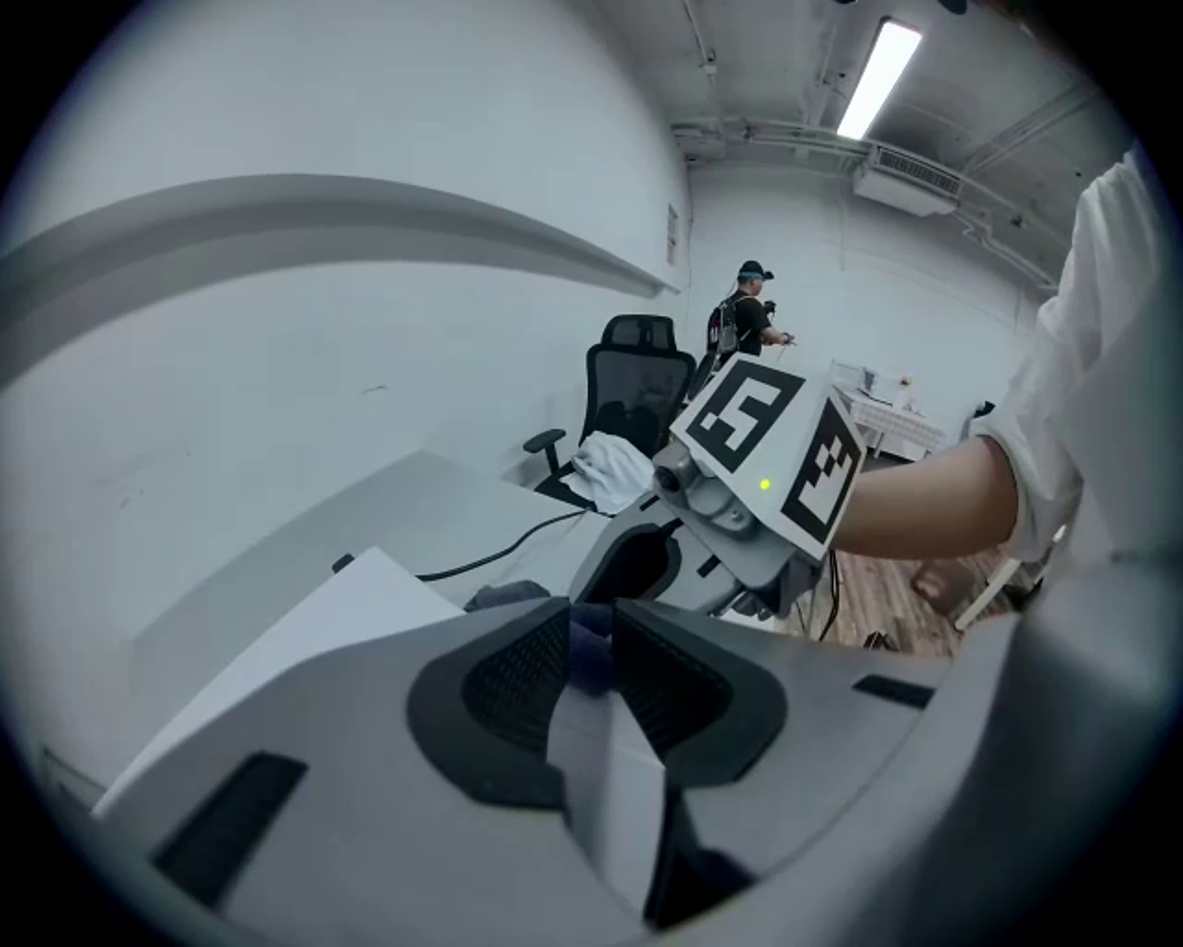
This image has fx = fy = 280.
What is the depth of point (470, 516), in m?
0.55
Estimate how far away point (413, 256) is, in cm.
59.8
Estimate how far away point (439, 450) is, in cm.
87.8
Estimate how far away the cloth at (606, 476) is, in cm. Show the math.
Actual size ~ 29.7 cm
Edge pixels: (588, 498), (632, 445)
Apparent size = sqrt((632 - 588)**2 + (498 - 445)**2) = 69 px
Depth = focal length * actual size / apparent size = 280 * 29.7 / 69 = 120.5 cm
